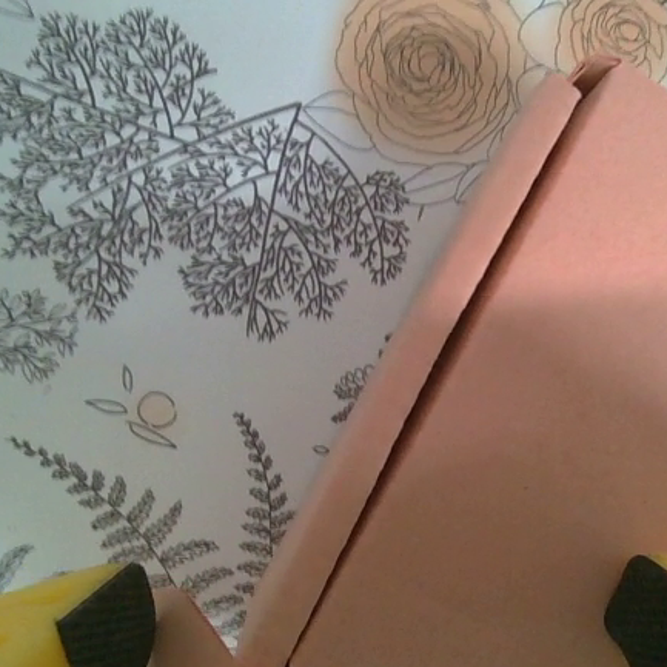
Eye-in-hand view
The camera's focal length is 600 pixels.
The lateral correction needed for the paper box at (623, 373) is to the right.
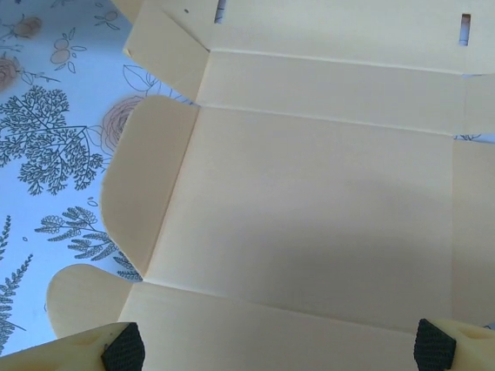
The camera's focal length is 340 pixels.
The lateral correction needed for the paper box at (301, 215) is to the right.
